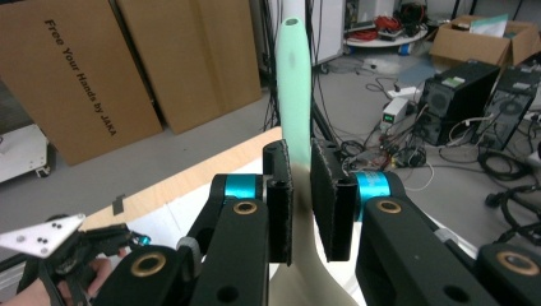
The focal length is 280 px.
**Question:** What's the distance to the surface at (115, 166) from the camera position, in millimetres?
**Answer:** ~1792 millimetres

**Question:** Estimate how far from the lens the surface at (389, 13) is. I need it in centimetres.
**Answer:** ~260.1 centimetres

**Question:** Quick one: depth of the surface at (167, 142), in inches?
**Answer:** ~76.3 inches

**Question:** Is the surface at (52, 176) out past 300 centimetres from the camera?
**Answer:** nope

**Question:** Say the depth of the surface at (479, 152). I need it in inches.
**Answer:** ~57.6 inches

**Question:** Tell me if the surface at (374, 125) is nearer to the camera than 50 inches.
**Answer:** nope

